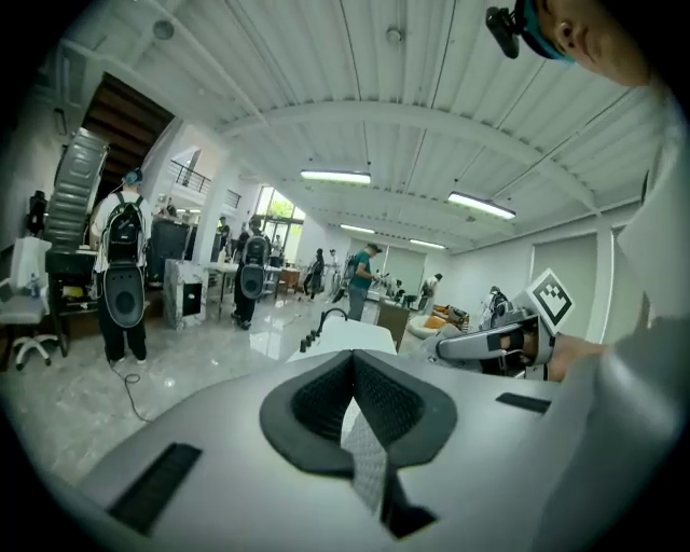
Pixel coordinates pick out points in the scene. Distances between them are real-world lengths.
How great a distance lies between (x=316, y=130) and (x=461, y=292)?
18.753 ft

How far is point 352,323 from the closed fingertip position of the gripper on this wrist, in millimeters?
1877

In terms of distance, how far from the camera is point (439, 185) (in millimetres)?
2488

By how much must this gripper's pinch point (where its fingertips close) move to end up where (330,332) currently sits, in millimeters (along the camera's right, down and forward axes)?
(-182, 527, 1404)

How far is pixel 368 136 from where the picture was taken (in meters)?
1.816

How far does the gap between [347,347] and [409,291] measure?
4.180m

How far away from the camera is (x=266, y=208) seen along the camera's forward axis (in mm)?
4731

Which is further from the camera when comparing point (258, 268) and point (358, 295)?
point (358, 295)

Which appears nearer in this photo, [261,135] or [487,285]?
[261,135]

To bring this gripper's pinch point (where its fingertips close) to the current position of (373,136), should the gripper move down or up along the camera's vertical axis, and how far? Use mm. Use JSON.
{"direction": "up", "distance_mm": 1896}

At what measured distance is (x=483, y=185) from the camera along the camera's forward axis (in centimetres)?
200.2

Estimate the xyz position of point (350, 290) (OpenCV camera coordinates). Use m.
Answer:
(0.043, 0.299, 2.730)

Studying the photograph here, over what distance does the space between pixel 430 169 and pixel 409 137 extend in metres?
0.727

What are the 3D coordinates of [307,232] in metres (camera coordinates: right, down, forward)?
(-1.283, -1.287, 4.962)

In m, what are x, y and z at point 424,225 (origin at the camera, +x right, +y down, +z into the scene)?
(2.344, -1.460, 4.657)

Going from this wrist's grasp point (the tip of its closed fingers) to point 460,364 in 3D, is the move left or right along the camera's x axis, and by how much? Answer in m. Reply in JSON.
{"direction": "right", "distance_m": 0.132}

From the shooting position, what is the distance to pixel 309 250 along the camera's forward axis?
16.324ft

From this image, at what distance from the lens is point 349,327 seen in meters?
1.778

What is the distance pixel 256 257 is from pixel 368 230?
355.0 cm

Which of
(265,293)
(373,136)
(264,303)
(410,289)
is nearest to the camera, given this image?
(373,136)

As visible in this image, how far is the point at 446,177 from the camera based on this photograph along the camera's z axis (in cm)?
219.2

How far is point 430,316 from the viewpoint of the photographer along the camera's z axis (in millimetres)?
4007

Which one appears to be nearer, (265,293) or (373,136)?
(373,136)

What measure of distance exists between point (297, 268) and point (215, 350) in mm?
3613

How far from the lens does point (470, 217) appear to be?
2638 mm

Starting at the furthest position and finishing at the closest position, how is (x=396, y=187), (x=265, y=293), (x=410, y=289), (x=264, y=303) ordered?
1. (x=410, y=289)
2. (x=265, y=293)
3. (x=264, y=303)
4. (x=396, y=187)

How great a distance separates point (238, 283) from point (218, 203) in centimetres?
134.4
